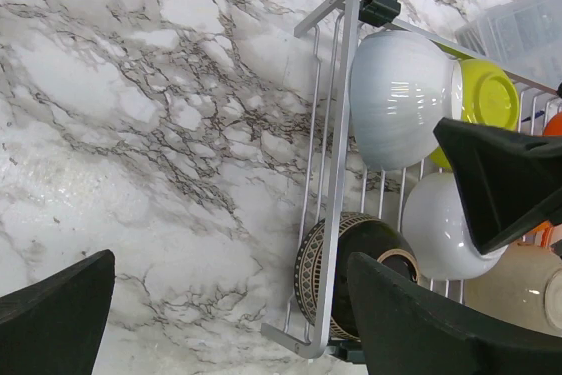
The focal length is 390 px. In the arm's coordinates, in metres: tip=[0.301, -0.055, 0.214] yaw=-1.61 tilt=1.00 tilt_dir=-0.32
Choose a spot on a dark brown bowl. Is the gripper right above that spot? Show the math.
Dark brown bowl: pixel (366, 234)
Spot straight below the gripper: (147, 248)
Error right in the picture ≈ 0.157 m
Error up in the picture ≈ 0.012 m
Picture right, in the arm's axes = (cos(yaw), sin(yaw)) = (cos(-1.61), sin(-1.61)) = (-0.039, -0.999)
Picture up, in the arm's axes = (-sin(yaw), cos(yaw)) = (0.999, -0.039)
Move = error right × picture right + error up × picture up = 0.157 × (-0.039, -0.999) + 0.012 × (0.999, -0.039) = (0.006, -0.157) m
Goal = tip + move = (0.301, -0.055) + (0.006, -0.157) = (0.307, -0.212) m
Length of the move = √(0.006² + (-0.157)²) = 0.157 m
Lined up (within 0.02 m)? 0.157 ≥ 0.02, so no
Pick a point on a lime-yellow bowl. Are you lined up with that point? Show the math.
Lime-yellow bowl: pixel (490, 97)
Spot straight below the gripper: (147, 248)
Error right in the picture ≈ 0.297 m
Error up in the picture ≈ 0.142 m
Picture right, in the arm's axes = (cos(yaw), sin(yaw)) = (cos(-1.61), sin(-1.61)) = (-0.039, -0.999)
Picture up, in the arm's axes = (-sin(yaw), cos(yaw)) = (0.999, -0.039)
Move = error right × picture right + error up × picture up = 0.297 × (-0.039, -0.999) + 0.142 × (0.999, -0.039) = (0.130, -0.302) m
Goal = tip + move = (0.301, -0.055) + (0.130, -0.302) = (0.431, -0.357) m
Length of the move = √(0.130² + (-0.302)²) = 0.329 m
Lined up (within 0.02 m)? 0.329 ≥ 0.02, so no
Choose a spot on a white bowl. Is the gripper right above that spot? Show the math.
White bowl: pixel (406, 86)
Spot straight below the gripper: (147, 248)
Error right in the picture ≈ 0.164 m
Error up in the picture ≈ 0.121 m
Picture right, in the arm's axes = (cos(yaw), sin(yaw)) = (cos(-1.61), sin(-1.61)) = (-0.039, -0.999)
Picture up, in the arm's axes = (-sin(yaw), cos(yaw)) = (0.999, -0.039)
Move = error right × picture right + error up × picture up = 0.164 × (-0.039, -0.999) + 0.121 × (0.999, -0.039) = (0.114, -0.169) m
Goal = tip + move = (0.301, -0.055) + (0.114, -0.169) = (0.415, -0.224) m
Length of the move = √(0.114² + (-0.169)²) = 0.204 m
Lined up (within 0.02 m)? 0.204 ≥ 0.02, so no
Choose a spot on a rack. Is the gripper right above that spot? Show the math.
Rack: pixel (377, 11)
Spot straight below the gripper: (147, 248)
Error right in the picture ≈ 0.174 m
Error up in the picture ≈ 0.203 m
Picture right, in the arm's axes = (cos(yaw), sin(yaw)) = (cos(-1.61), sin(-1.61)) = (-0.039, -0.999)
Picture up, in the arm's axes = (-sin(yaw), cos(yaw)) = (0.999, -0.039)
Move = error right × picture right + error up × picture up = 0.174 × (-0.039, -0.999) + 0.203 × (0.999, -0.039) = (0.196, -0.182) m
Goal = tip + move = (0.301, -0.055) + (0.196, -0.182) = (0.497, -0.237) m
Length of the move = √(0.196² + (-0.182)²) = 0.267 m
Lined up (within 0.02 m)? 0.267 ≥ 0.02, so no
